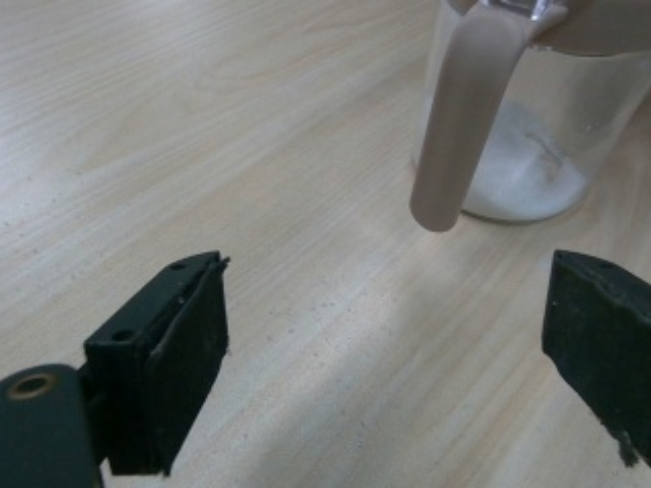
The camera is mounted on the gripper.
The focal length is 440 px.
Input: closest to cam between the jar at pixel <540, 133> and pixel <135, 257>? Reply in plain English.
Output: Between pixel <135, 257> and the jar at pixel <540, 133>, the nearer to the camera turns out to be the jar at pixel <540, 133>.
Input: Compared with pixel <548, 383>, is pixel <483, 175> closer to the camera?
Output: no
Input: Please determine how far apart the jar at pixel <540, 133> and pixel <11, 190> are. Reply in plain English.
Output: The actual distance between the jar at pixel <540, 133> and pixel <11, 190> is close to 8.4 inches.
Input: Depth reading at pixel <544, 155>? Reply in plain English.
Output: Pixel <544, 155> has a depth from the camera of 6.2 inches.
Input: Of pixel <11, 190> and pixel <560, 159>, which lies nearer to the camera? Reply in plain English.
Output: Between pixel <11, 190> and pixel <560, 159>, the one closer to the camera is pixel <560, 159>.
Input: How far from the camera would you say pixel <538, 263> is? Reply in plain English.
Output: Pixel <538, 263> appears at a camera distance of 6.7 inches.
